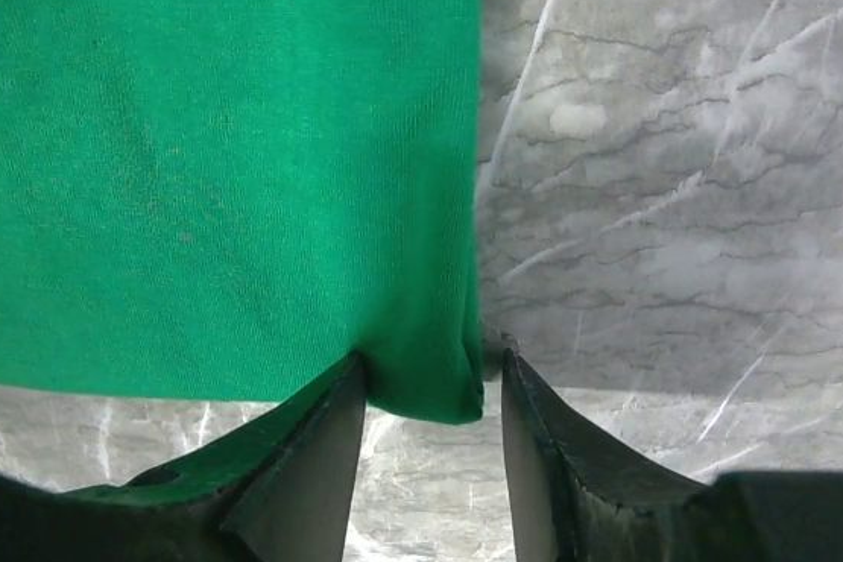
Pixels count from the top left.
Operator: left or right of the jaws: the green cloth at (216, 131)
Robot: Left.
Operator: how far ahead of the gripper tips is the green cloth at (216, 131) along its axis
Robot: 0.9in.
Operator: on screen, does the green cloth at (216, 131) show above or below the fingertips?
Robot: Above.
